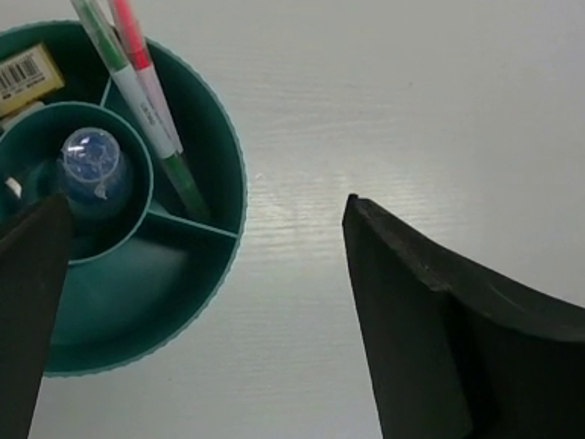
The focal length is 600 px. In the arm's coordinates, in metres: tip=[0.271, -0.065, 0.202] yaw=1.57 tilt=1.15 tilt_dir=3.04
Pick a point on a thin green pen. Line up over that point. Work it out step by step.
Thin green pen: pixel (102, 37)
Spot straight below the gripper: (143, 259)
Error right in the picture ≈ -0.027 m
Error up in the picture ≈ 0.086 m
Picture right, in the arm's axes = (cos(yaw), sin(yaw)) = (cos(1.57), sin(1.57)) = (0.001, 1.000)
Picture up, in the arm's axes = (-sin(yaw), cos(yaw)) = (-1.000, 0.001)
Move = error right · picture right + error up · picture up = -0.027 · (0.001, 1.000) + 0.086 · (-1.000, 0.001) = (-0.086, -0.027) m
Goal = tip + move = (0.271, -0.065) + (-0.086, -0.027) = (0.185, -0.092) m
Length of the move = √((-0.086)² + (-0.027)²) = 0.090 m
Lined up already (within 0.02 m)? 0.090 ≥ 0.02, so no
